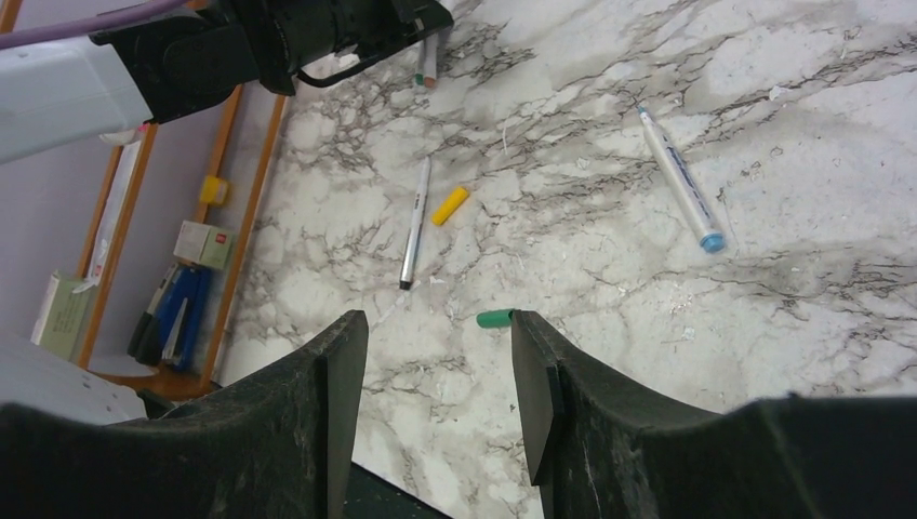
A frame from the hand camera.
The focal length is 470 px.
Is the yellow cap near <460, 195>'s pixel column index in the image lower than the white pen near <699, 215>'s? Yes
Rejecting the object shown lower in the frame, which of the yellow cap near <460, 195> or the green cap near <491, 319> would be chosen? The yellow cap
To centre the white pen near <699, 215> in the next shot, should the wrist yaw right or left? Right
